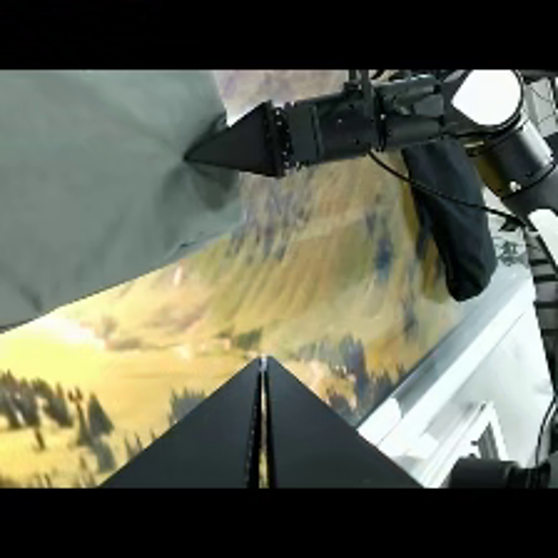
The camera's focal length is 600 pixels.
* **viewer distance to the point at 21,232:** 38.1 centimetres
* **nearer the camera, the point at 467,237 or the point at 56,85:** the point at 56,85
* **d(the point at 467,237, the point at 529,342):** 39.9 centimetres
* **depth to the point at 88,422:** 41.0 centimetres
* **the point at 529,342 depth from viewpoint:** 113.9 centimetres
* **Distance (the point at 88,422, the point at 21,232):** 13.5 centimetres
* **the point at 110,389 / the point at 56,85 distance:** 21.5 centimetres
